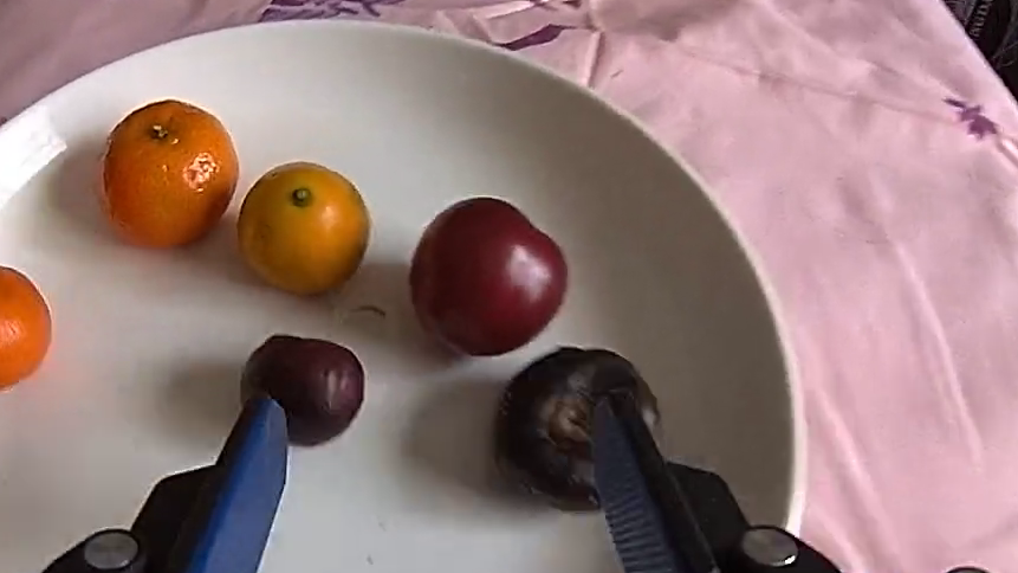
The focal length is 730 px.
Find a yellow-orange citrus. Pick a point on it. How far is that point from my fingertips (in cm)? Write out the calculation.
Where the fingertips would meet: at (449, 425), depth ≈ 12.9 cm
Yellow-orange citrus: at (300, 227), depth ≈ 18.4 cm
Ahead = object depth - fingertip depth = 18.4 - 12.9 = 5.5 cm
Right of the fingertips ≈ -3.7 cm
Down from the fingertips ≈ -3.6 cm
Straight-line distance = sqrt(ahead^2 + right^2 + down^2) = sqrt(5.5^2 + (-3.7)^2 + (-3.6)^2) = 7.5 cm
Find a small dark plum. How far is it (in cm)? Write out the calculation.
Location: (306, 387)
Opposite edges: (259, 347), (352, 422)
Apparent size = sqrt((352 - 259)^2 + (422 - 347)^2) = 119 px
Physical size ≈ 2.9 cm
Distance from the camera = focal length * physical size / apparent size = 730 * 2.9 / 119 = 17.8 cm
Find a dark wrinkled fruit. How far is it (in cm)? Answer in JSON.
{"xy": [563, 423], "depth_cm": 16.2}
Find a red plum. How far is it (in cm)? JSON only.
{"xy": [488, 274], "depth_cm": 17.2}
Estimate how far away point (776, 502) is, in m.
0.14
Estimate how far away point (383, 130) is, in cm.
24.1
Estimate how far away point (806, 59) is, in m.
0.29
